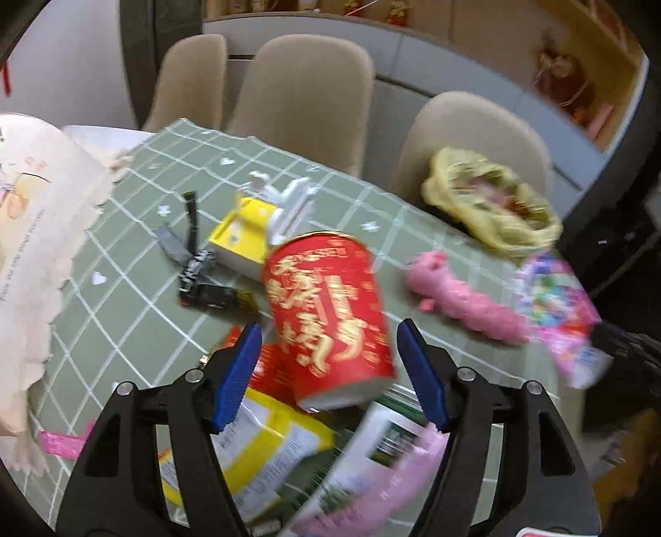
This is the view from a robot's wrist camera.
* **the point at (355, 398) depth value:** 0.123m
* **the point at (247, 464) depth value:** 0.090m
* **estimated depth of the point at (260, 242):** 0.187m
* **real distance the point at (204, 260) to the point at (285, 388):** 0.114m
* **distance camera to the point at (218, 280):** 0.196m
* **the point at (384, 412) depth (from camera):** 0.129m
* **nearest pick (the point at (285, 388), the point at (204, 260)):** the point at (285, 388)
